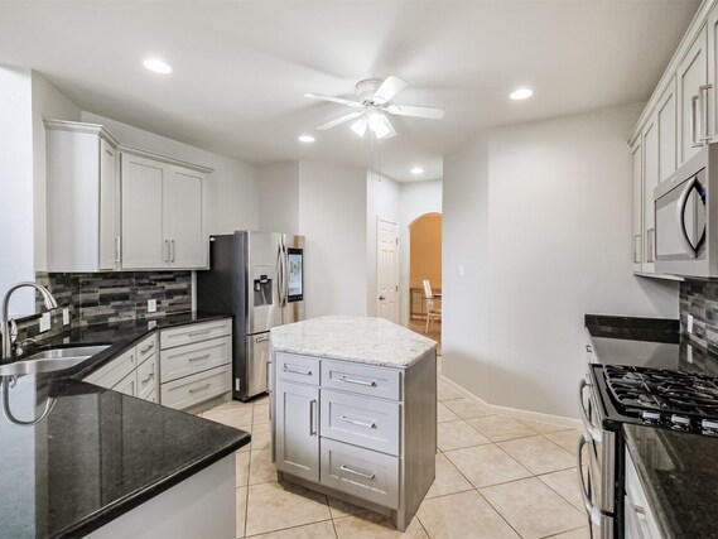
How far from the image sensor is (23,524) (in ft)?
2.27

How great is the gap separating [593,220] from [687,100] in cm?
140

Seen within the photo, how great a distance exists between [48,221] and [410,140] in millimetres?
3162

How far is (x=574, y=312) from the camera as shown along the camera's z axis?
2.95 m

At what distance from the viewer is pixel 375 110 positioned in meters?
2.50

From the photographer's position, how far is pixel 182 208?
3.56 m

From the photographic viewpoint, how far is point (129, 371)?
8.18ft

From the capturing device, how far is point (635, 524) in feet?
3.19

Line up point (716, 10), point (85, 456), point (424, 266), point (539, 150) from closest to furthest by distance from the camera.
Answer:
1. point (85, 456)
2. point (716, 10)
3. point (539, 150)
4. point (424, 266)

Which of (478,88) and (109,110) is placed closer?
(478,88)

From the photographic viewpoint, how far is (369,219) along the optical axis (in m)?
4.85

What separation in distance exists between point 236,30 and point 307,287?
2.94m

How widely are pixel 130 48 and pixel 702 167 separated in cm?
289

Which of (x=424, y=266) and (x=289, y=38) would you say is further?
(x=424, y=266)

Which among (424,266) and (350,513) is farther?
(424,266)

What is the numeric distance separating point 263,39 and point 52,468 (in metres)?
2.18

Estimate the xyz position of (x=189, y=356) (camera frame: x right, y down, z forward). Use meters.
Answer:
(-1.54, 0.80, 3.31)

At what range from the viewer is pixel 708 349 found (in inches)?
79.3

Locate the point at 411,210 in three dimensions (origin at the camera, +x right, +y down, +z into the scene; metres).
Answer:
(0.89, -0.97, 5.78)

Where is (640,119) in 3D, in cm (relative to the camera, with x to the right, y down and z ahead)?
(199, -106, 240)

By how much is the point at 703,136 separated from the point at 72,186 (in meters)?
3.67

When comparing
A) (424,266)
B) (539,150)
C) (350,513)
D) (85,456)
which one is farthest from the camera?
(424,266)

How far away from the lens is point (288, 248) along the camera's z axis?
13.3ft
